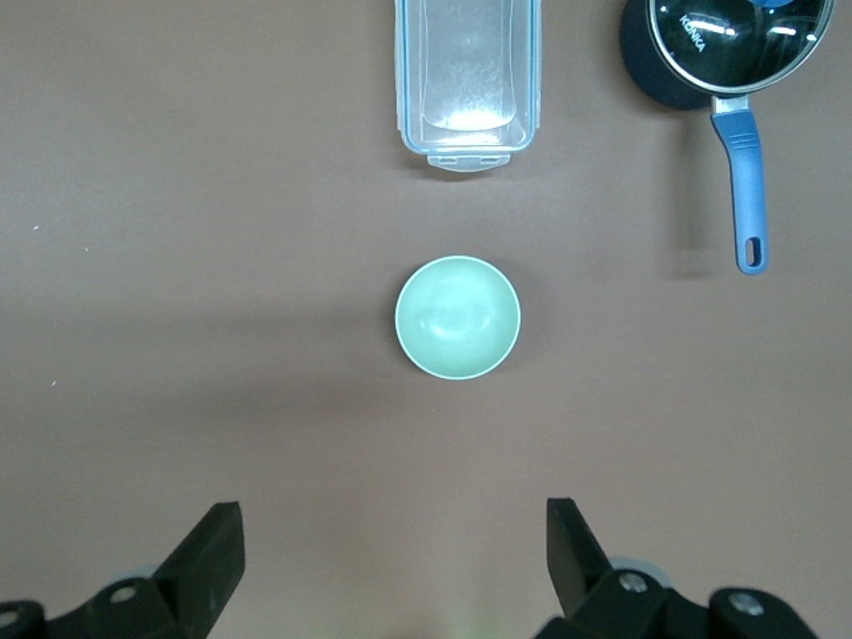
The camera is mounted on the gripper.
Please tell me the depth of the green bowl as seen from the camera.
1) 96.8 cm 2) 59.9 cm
2)
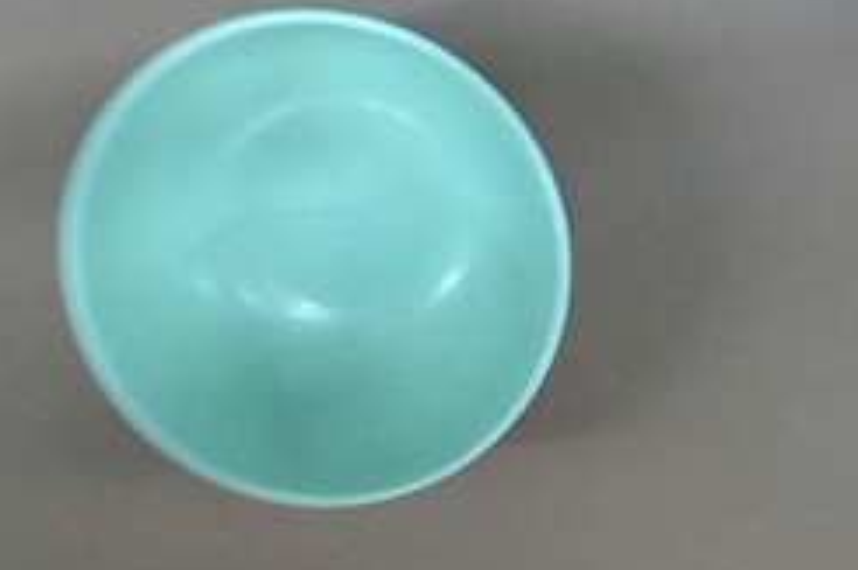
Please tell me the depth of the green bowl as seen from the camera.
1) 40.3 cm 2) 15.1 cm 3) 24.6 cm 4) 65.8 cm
1)
